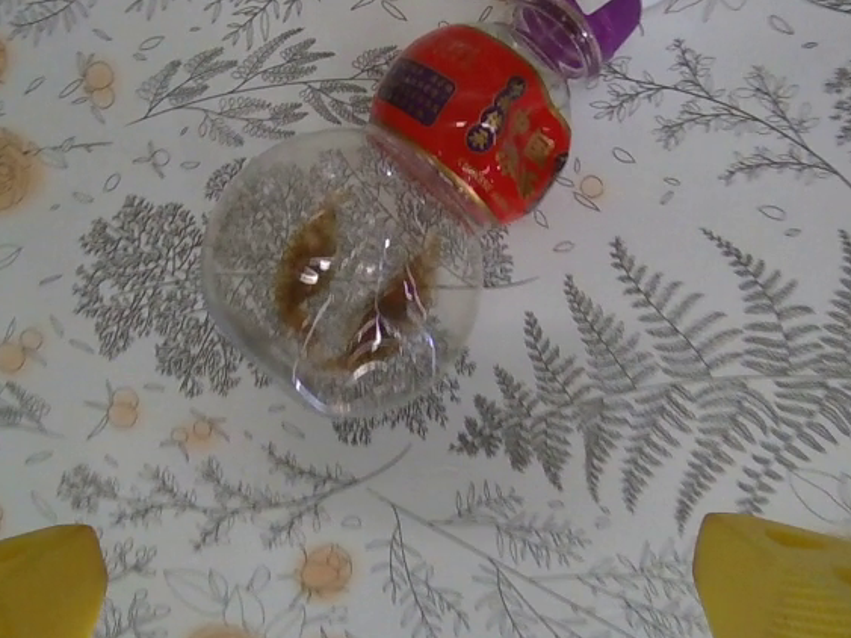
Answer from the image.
The bottle seen at 342,250 doesn't move. Which direction in the frame, up or down, does the red label seen at 460,94 have to travel to reach it?
down
Can you confirm whether the red label seen at 460,94 is wider than 0.02 metres?
yes
